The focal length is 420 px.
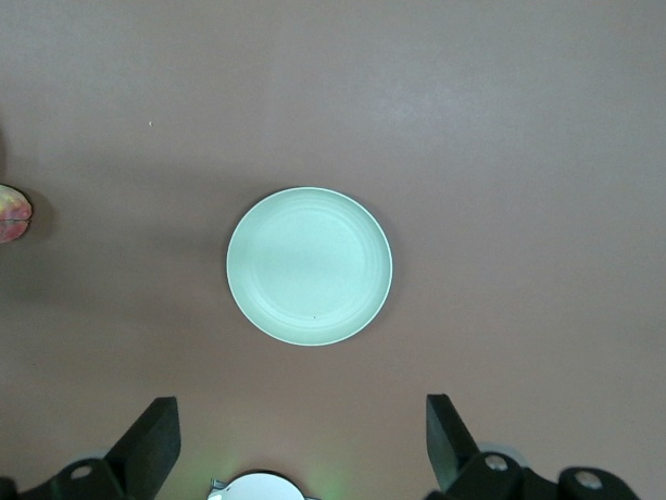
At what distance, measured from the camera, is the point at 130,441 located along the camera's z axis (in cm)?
11.8

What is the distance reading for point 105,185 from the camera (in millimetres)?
569

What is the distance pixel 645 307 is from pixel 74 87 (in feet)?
2.736

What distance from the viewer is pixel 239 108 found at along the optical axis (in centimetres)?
53.9

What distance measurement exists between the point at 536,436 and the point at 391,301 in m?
0.324

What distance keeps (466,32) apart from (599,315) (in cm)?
43.0

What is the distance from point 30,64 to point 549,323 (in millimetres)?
782

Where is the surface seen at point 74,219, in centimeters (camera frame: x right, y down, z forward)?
(-36.2, -4.3, 58.3)

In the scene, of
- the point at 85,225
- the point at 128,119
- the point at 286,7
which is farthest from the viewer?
the point at 85,225

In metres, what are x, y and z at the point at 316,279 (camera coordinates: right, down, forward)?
(-0.023, 0.042, 0.589)

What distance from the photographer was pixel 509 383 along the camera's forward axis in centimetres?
63.0

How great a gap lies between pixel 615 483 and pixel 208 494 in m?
0.756

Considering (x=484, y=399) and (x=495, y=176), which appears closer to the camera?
(x=495, y=176)

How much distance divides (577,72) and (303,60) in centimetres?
33.9

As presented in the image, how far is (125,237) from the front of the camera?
1.928ft

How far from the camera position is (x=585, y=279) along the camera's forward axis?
58.5 centimetres

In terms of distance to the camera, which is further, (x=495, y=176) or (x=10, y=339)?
(x=10, y=339)

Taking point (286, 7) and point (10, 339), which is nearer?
point (286, 7)

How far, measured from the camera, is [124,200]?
57.4cm

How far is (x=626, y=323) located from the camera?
1.970 ft

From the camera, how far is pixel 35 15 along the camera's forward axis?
51.8cm

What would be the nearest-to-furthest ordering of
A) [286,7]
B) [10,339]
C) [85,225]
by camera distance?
1. [286,7]
2. [85,225]
3. [10,339]

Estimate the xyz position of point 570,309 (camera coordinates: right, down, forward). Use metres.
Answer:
(0.339, 0.085, 0.597)
